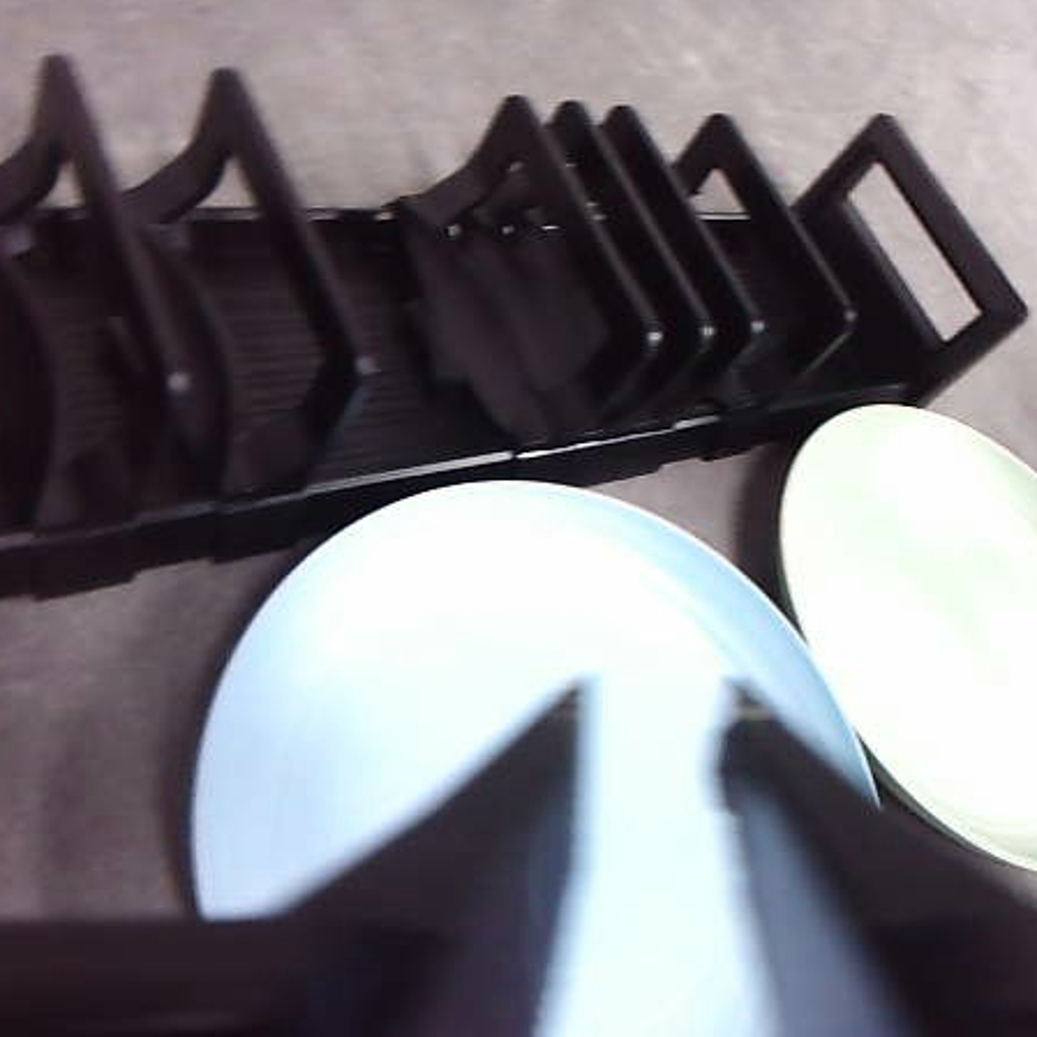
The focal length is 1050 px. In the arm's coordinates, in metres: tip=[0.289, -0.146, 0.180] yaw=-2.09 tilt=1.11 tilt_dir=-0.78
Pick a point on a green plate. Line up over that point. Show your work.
Green plate: at (975, 617)
Where the gripper would land: (329, 1022)
Gap right in the image ≈ 0.237 m
Gap up in the image ≈ 0.180 m
Image right, in the arm's axes = (cos(yaw), sin(yaw)) = (cos(-2.09), sin(-2.09)) = (-0.496, -0.868)
Image up, in the arm's axes = (-sin(yaw), cos(yaw)) = (0.868, -0.496)
Move = gap right × image right + gap up × image up = 0.237 × (-0.496, -0.868) + 0.180 × (0.868, -0.496) = (0.039, -0.295) m
New position = tip + move = (0.289, -0.146) + (0.039, -0.295) = (0.328, -0.441) m
Distance to move = √(0.039² + (-0.295)²) = 0.298 m
Lined up already (within 0.02 m)? 0.298 ≥ 0.02, so no
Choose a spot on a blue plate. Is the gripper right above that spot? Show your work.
Blue plate: at (481, 666)
Where the gripper would land: (329, 1022)
Gap right in the image ≈ 0.024 m
Gap up in the image ≈ 0.100 m
Image right, in the arm's axes = (cos(yaw), sin(yaw)) = (cos(-2.09), sin(-2.09)) = (-0.496, -0.868)
Image up, in the arm's axes = (-sin(yaw), cos(yaw)) = (0.868, -0.496)
Move = gap right × image right + gap up × image up = 0.024 × (-0.496, -0.868) + 0.100 × (0.868, -0.496) = (0.075, -0.070) m
New position = tip + move = (0.289, -0.146) + (0.075, -0.070) = (0.364, -0.216) m
Distance to move = √(0.075² + (-0.070)²) = 0.103 m
Lined up (within 0.02 m)? 0.103 ≥ 0.02, so no
